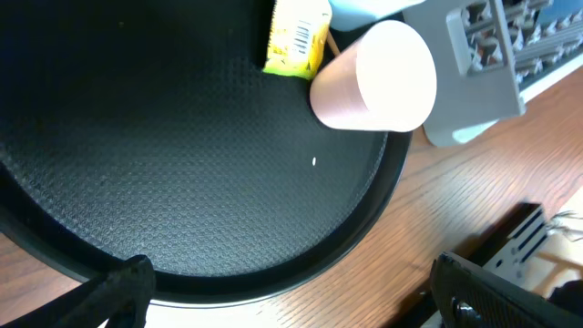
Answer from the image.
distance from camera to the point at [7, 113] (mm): 175
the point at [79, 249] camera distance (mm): 186
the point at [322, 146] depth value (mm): 278
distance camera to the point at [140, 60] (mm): 207
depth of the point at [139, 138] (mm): 208
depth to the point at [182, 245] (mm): 221
